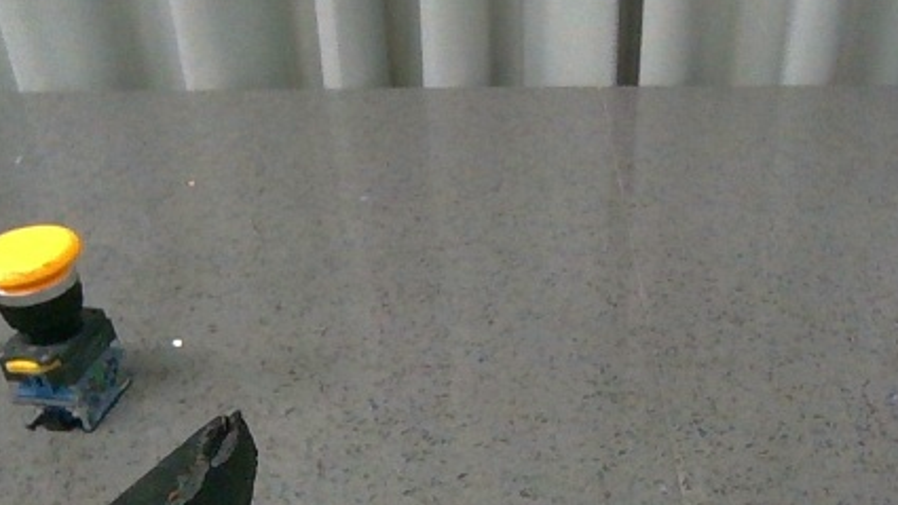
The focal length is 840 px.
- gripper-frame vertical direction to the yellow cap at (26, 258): down
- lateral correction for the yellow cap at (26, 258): left
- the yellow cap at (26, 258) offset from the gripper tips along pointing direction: 18.8 cm
